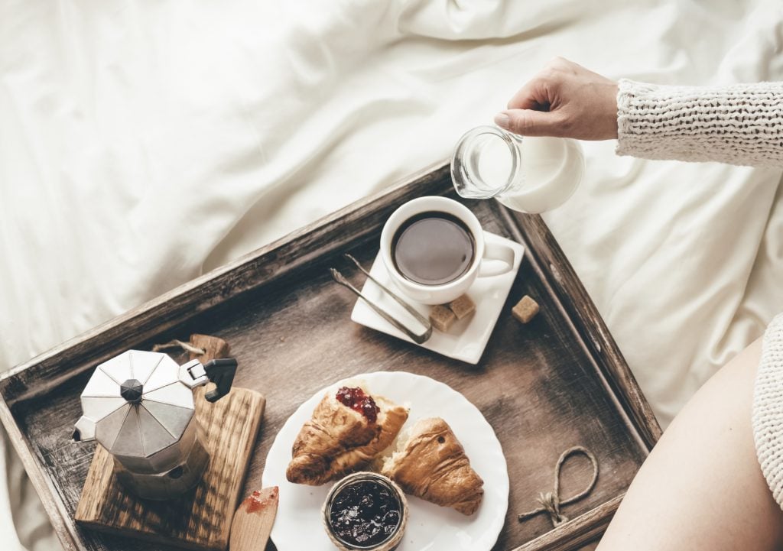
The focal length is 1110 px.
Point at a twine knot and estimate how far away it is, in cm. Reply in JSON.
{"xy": [553, 496], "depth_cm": 91.4}
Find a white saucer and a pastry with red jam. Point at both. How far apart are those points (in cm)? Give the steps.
White saucer: at (462, 330), depth ≈ 95.4 cm
Pastry with red jam: at (344, 435), depth ≈ 89.2 cm
Gap in the image plane ≈ 12.8 cm
Depth gap = 95.4 − 89.2 = 6.2 cm
Straight-line distance = √(gap in the image plane² + depth gap²) = √(12.8² + 6.2²) = 14.2 cm
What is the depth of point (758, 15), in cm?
105.1
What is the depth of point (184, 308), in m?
0.969
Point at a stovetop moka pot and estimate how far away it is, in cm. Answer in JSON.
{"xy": [152, 419], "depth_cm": 83.4}
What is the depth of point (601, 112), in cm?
88.6
